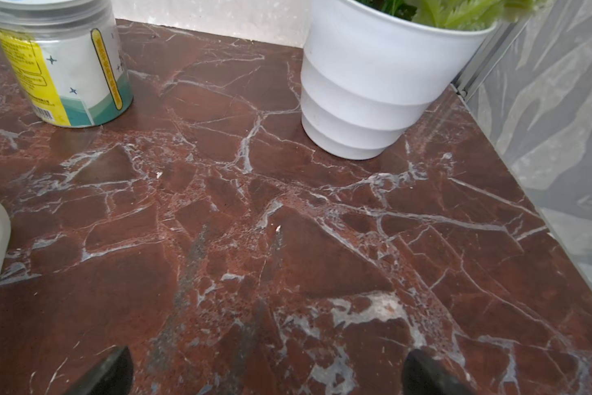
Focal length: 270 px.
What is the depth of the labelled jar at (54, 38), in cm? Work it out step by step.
True size ~ 8.1 cm
Endpoints: (10, 65), (111, 5)
Size in the image = sqrt((111 - 10)**2 + (65 - 5)**2) = 117 px
Distance from the camera = focal length * true size / size in the image = 270 * 8.1 / 117 = 18.7 cm
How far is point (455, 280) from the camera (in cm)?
20.2
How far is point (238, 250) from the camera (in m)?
0.190
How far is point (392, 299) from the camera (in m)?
0.186
